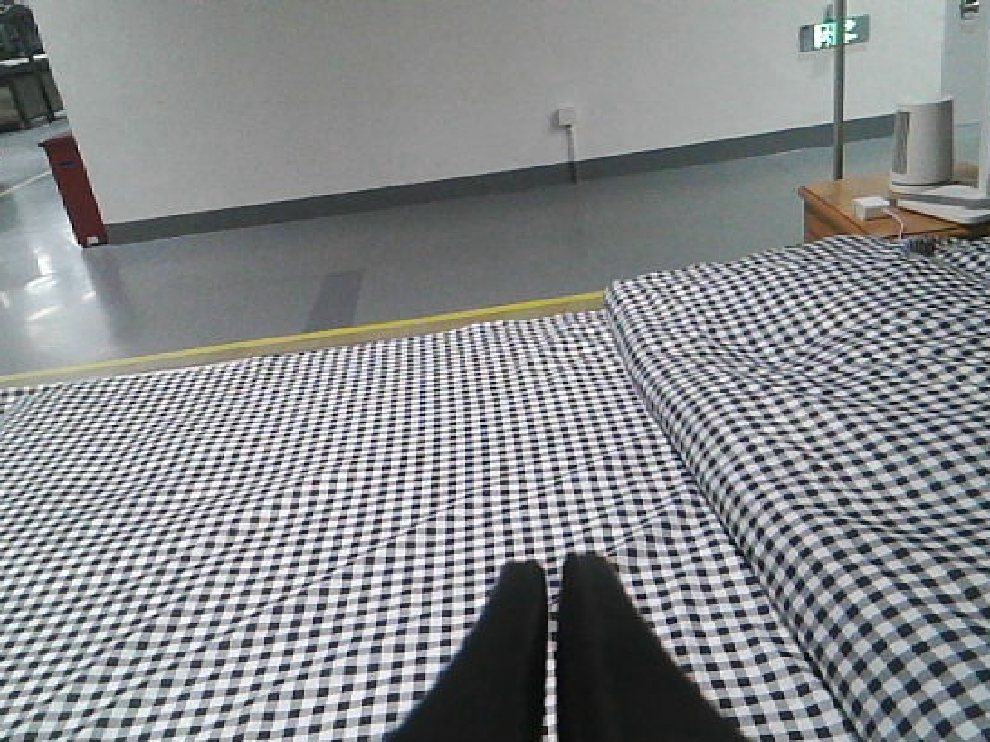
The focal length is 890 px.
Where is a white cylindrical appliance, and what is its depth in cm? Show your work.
Location: (922, 142)
Endpoints: (922, 102), (922, 187)
Size in the image = 187 − 102 = 85 px
True size ≈ 17.3 cm
Depth = focal length × true size / size in the image = 890 × 17.3 / 85 = 181.1 cm
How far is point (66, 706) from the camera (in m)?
0.779
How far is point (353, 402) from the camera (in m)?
1.292
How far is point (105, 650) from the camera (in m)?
0.844
